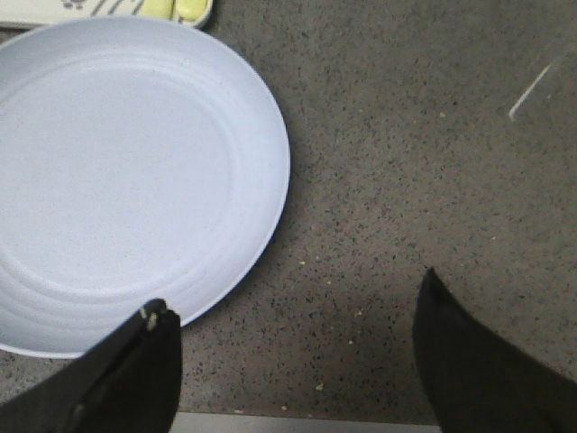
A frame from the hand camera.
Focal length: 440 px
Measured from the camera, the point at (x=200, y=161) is 0.299 metres away.
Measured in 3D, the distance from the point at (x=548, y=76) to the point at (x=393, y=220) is 0.178 metres.
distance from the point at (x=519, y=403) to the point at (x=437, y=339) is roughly 0.033 metres
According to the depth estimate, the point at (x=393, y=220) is 0.292 metres from the camera.
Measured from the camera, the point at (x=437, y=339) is 0.099 metres away.
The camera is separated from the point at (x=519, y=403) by 0.067 metres.
